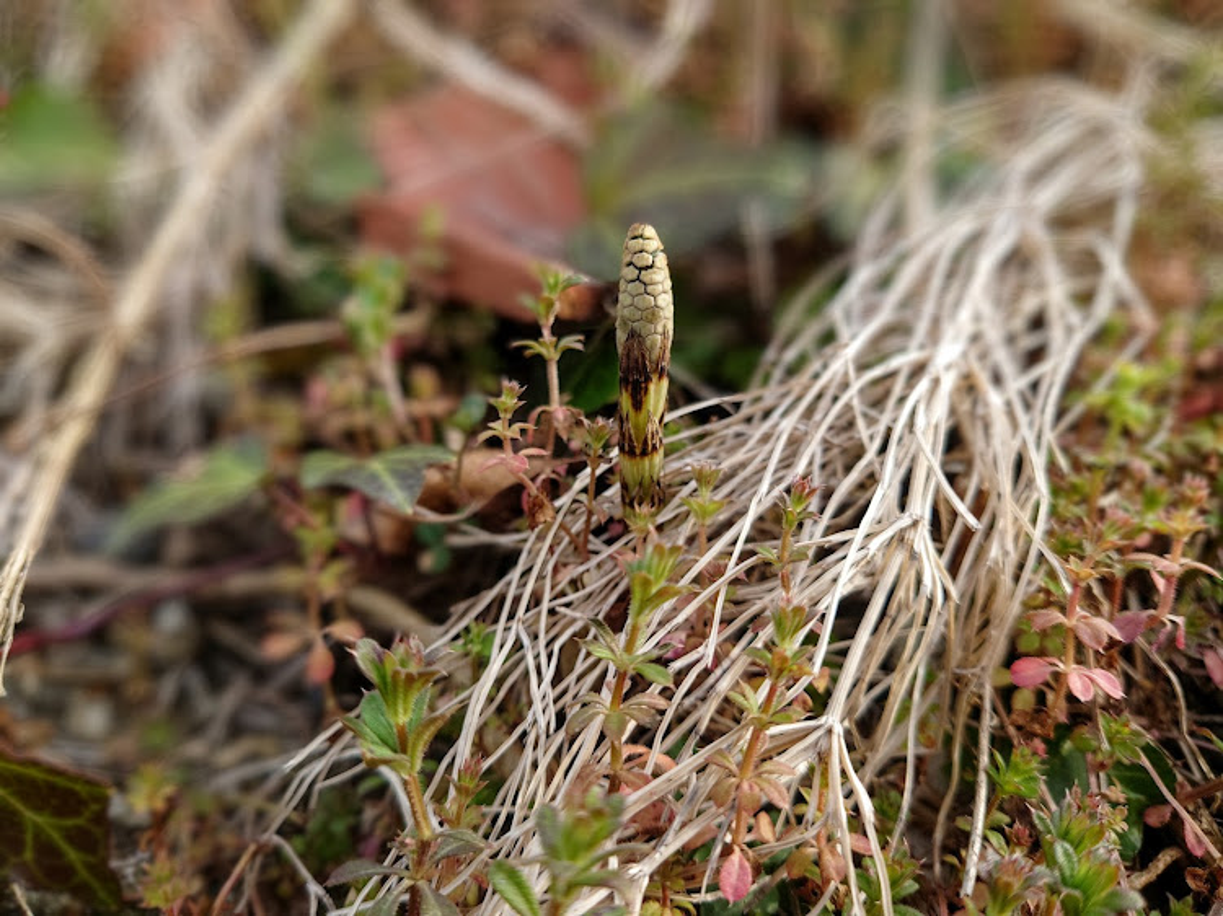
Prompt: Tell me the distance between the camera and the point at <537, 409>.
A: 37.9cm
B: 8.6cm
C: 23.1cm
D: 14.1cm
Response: C

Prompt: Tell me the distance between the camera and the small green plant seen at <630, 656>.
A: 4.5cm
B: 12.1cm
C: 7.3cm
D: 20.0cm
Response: D

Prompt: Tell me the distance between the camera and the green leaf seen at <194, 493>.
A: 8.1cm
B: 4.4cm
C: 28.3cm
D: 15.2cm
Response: C

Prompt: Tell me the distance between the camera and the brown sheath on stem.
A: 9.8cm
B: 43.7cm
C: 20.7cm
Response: C

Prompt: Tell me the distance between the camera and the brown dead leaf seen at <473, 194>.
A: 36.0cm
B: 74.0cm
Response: A

